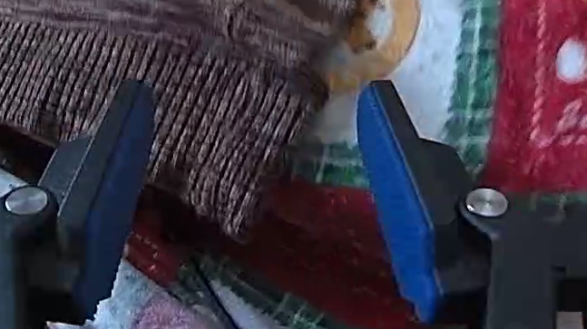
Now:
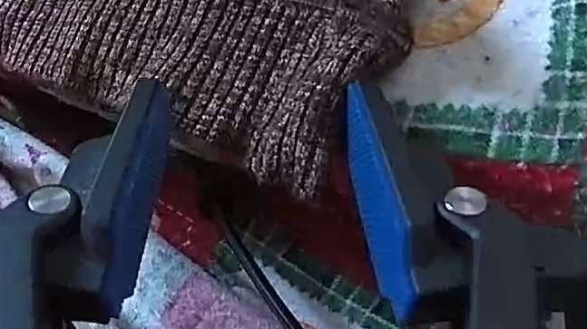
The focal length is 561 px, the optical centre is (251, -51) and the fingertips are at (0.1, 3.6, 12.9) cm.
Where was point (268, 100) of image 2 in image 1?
[200, 143]
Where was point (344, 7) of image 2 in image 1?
[266, 61]
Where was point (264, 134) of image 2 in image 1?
[201, 174]
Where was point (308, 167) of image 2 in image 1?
[237, 207]
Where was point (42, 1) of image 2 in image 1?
[13, 55]
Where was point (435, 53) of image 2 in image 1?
[346, 98]
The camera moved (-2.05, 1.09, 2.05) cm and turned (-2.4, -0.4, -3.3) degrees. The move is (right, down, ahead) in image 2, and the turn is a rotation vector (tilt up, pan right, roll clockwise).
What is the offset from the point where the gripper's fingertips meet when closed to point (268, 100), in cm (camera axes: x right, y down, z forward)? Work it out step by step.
Match in image 1: (200, 143)
Lens distortion: small
Corrected for the turn = (200, 143) rotated by (2.4, 0.4, 3.3) degrees = (194, 114)
Shift in x = 194 − 268 = -74 px
Pixels from centre = 194 − 251 = -57 px
Depth = (focal length × move right − pixels from centre × move ahead) / shift = (561 × (-2.05) − (-57) × 2.05) / (-74) = (-1150.05 − (-116.85)) / (-74) = -1033.2 / (-74) = 14.0 cm
Right of the camera = (x − centre x) × depth / focal length = (268 − 251) × 14.0 / 561 = 0.4 cm
Down from the camera = (y − centre y) × depth / focal length = (100 − (-51)) × 14.0 / 561 = 3.8 cm
From the fingertips = (right, down, depth) − fingertips = (0.4, 3.8, 14.0) − (0.1, 3.6, 12.9) = (0.3, 0.2, 1.1) cm
Is that point where the fingertips would close? maybe
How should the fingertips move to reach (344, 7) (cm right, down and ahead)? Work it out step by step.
Match in image 1: (266, 61)
Lens distortion: small
Corrected for the turn = (266, 61) rotated by (2.4, 0.4, 3.3) degrees = (264, 38)
Shift in x = 264 − 344 = -80 px
Pixels from centre = 264 − 251 = 13 px
Depth = (focal length × move right − pixels from centre × move ahead) / shift = (561 × (-2.05) − 13 × 2.05) / (-80) = (-1150.05 − 26.65) / (-80) = -1176.7 / (-80) = 14.7 cm
Right of the camera = (x − centre x) × depth / focal length = (344 − 251) × 14.7 / 561 = 2.4 cm
Down from the camera = (y − centre y) × depth / focal length = (7 − (-51)) × 14.7 / 561 = 1.5 cm
From the fingertips = (right, down, depth) − fingertips = (2.4, 1.5, 14.7) − (0.1, 3.6, 12.9) = (2.3, -2.1, 1.8) cm
Is that point where the fingertips would close? no
